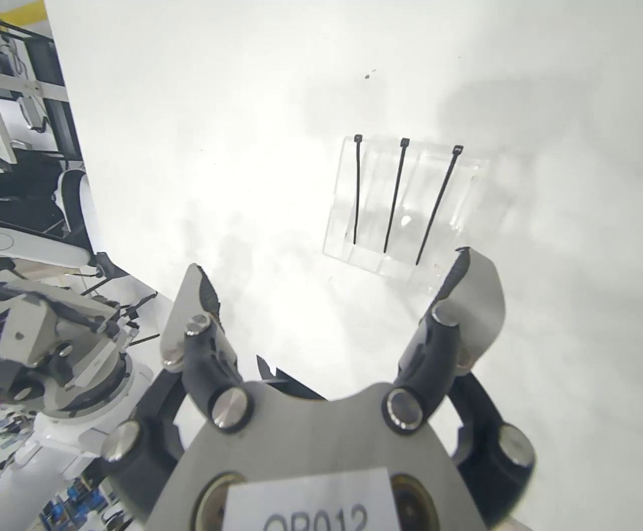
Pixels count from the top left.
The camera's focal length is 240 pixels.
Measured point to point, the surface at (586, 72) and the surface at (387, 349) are 245 millimetres apart.
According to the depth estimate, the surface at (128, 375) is 269 millimetres from the camera.
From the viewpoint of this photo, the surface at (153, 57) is 268 millimetres away.
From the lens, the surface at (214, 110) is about 249 millimetres away.
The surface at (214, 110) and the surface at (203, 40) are 63 millimetres apart.
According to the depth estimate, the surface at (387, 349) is 239 millimetres from the camera.
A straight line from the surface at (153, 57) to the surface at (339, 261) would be 332 millimetres long.
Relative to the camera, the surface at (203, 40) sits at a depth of 228 millimetres.
